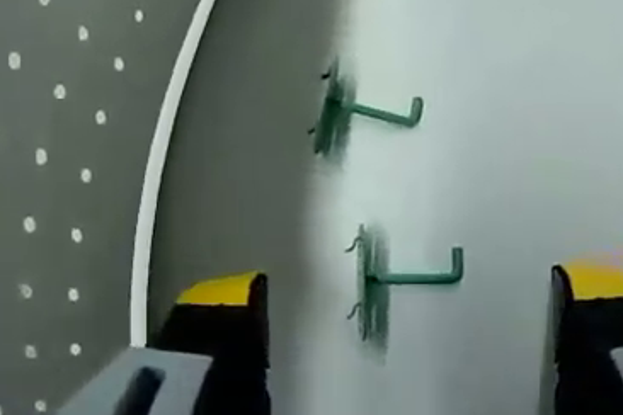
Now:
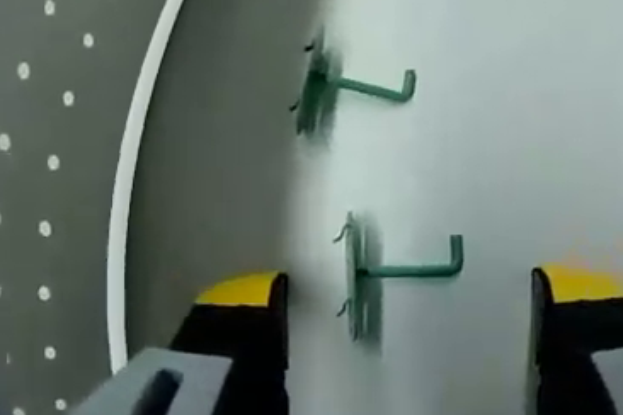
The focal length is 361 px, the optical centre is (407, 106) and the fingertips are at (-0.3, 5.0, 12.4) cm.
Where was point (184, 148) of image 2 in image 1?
[208, 168]
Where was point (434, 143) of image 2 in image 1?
[440, 162]
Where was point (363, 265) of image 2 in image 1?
[372, 273]
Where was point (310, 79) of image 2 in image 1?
[327, 105]
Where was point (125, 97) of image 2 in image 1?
[150, 121]
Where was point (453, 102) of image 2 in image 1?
[458, 125]
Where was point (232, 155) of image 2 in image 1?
[253, 174]
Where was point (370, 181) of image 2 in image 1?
[381, 196]
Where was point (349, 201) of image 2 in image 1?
[361, 215]
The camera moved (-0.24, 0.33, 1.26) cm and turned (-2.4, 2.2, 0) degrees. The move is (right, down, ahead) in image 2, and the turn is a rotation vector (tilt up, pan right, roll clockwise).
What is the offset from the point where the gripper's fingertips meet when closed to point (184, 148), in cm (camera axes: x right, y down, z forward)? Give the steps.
Match in image 1: (208, 168)
Lens distortion: too large to triangulate
Estimated depth ≈ 13.8 cm
Right of the camera ≈ -9.9 cm
Down from the camera ≈ 1.9 cm
From the fingertips = (right, down, depth) − fingertips = (-9.9, 1.9, 13.8) − (-0.3, 5.0, 12.4) = (-9.6, -3.1, 1.4) cm
Between the fingers? no
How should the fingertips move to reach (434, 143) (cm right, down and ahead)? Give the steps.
Match in image 1: (440, 162)
Lens distortion: small
Corrected for the turn = (440, 162) rotated by (2.4, -2.2, 0) degrees = (426, 146)
Disparity in x = 426 − 434 = -8 px, too small to triangulate
Estimated depth ≈ 14.0 cm
Right of the camera = (x − centre x) × depth ÷ focal length = (434 − 407) × 14.0 ÷ 361 = 1.0 cm
Down from the camera = (y − centre y) × depth ÷ focal length = (143 − 106) × 14.0 ÷ 361 = 1.4 cm
From the fingertips = (right, down, depth) − fingertips = (1.0, 1.4, 14.0) − (-0.3, 5.0, 12.4) = (1.3, -3.6, 1.6) cm
Between the fingers? no
